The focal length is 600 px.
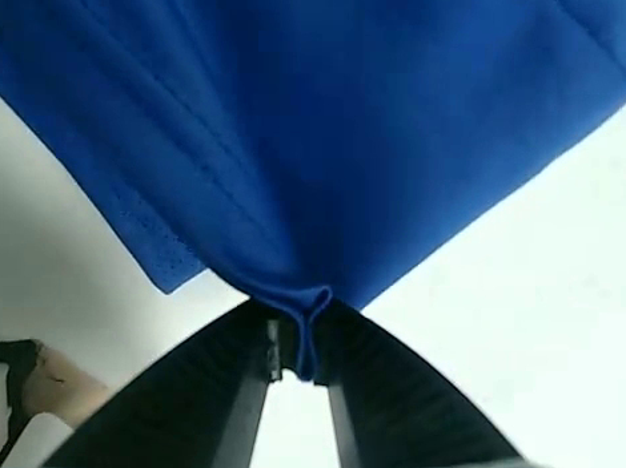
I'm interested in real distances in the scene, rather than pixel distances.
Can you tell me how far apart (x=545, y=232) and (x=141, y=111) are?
95 mm

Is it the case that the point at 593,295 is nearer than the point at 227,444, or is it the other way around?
the point at 227,444

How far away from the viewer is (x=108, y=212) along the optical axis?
0.139m

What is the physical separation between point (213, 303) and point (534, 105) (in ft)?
0.286

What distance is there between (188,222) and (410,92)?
0.056 metres

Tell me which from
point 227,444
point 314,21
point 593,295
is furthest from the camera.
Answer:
point 593,295

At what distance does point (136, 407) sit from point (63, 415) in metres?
0.087

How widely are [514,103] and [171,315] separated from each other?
95 millimetres

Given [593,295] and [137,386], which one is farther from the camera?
[593,295]

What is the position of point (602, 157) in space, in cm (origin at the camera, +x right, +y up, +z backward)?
(6.4, 1.7, -13.3)

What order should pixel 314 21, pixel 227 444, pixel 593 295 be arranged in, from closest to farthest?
pixel 227 444 < pixel 314 21 < pixel 593 295

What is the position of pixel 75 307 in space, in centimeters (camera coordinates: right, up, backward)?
(-5.9, -1.8, -15.1)

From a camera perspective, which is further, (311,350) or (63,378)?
(63,378)

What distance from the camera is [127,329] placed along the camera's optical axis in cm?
15.4

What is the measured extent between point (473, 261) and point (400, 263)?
18 millimetres

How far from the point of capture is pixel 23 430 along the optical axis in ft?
0.541

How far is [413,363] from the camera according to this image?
0.348 feet

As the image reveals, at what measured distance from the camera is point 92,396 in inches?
6.47

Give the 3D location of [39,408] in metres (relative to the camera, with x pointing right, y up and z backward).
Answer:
(-0.074, -0.047, -0.166)

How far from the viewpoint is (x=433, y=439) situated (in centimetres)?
8.7

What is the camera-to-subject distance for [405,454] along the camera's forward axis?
8.5cm

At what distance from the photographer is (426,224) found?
139 mm

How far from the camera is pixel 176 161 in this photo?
0.129 meters
